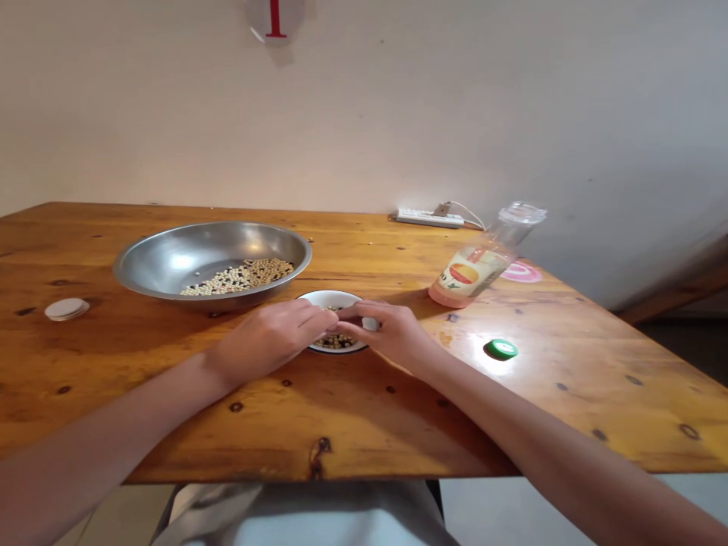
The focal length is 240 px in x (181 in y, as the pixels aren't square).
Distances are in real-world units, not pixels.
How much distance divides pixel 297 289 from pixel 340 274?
0.090m

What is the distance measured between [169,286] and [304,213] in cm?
44.9

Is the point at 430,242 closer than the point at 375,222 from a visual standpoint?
Yes

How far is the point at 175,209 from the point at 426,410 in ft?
2.429

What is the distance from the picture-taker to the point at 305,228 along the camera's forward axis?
1.861 feet

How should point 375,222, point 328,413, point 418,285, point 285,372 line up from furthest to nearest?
point 375,222 → point 418,285 → point 285,372 → point 328,413

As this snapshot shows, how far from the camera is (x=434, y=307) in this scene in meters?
0.399

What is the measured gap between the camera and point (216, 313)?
0.944 ft

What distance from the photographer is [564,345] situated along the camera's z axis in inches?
14.98

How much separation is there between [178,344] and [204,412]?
0.100 meters

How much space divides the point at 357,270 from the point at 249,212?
15.85 inches

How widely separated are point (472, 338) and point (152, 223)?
685mm

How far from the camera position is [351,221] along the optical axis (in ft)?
2.143

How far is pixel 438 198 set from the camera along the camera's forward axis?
2.459 ft

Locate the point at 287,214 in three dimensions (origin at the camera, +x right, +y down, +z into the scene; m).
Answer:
(-0.211, -0.216, 0.626)

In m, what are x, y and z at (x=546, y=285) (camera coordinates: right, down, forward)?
(0.322, 0.029, 0.520)

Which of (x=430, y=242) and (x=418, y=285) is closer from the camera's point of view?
(x=418, y=285)

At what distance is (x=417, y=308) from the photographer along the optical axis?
1.270 ft

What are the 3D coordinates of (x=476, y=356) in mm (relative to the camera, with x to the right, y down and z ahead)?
(131, 135, 326)

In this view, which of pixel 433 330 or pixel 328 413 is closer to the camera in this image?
pixel 328 413

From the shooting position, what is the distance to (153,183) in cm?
53.1

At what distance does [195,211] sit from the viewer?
55.0 centimetres

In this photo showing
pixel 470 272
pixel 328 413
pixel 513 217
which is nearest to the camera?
pixel 328 413
